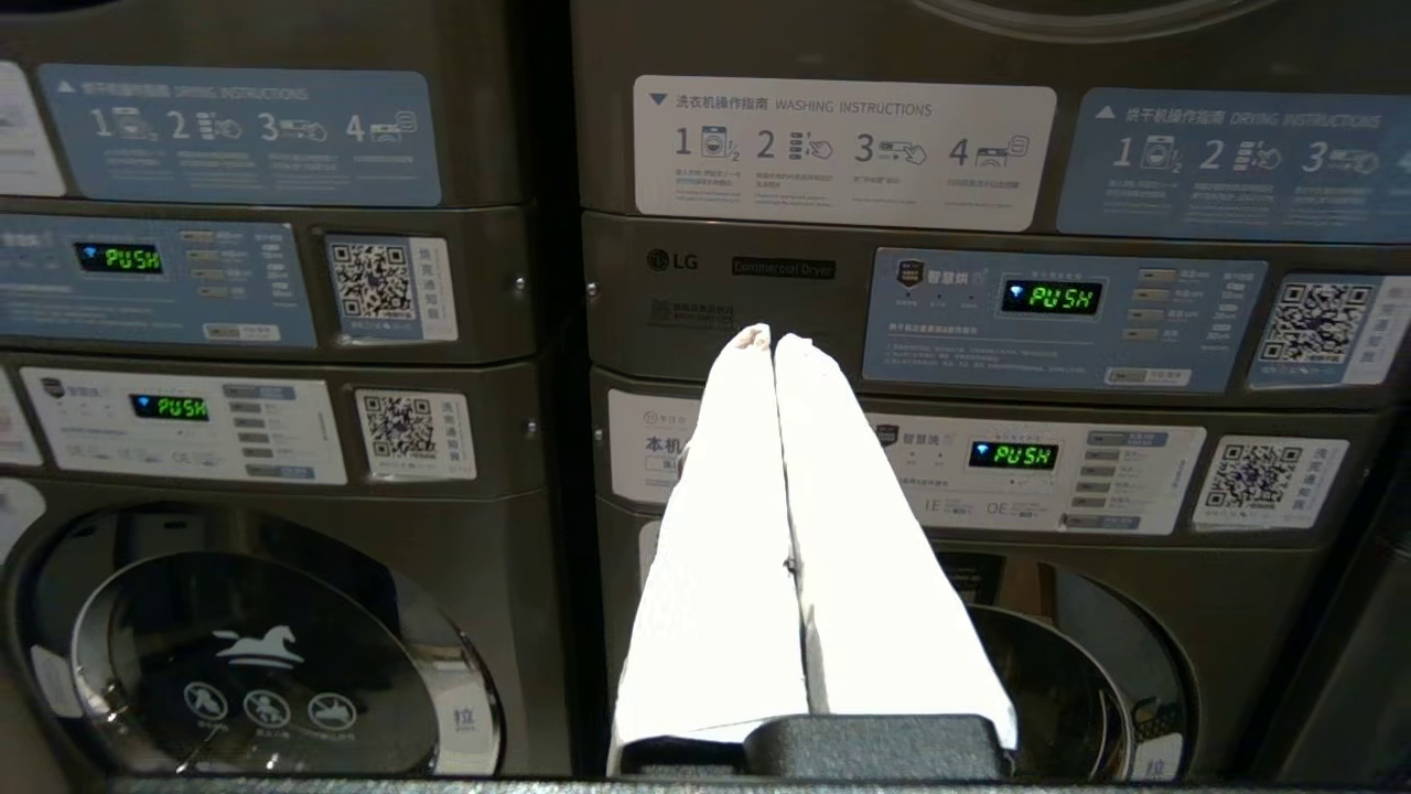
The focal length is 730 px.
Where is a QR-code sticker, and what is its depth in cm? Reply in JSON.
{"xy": [1271, 475], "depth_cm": 59.7}
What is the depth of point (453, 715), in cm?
79.3
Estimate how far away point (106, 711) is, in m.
0.843
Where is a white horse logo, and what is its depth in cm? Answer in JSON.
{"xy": [251, 652], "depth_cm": 78.7}
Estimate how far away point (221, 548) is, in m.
0.716
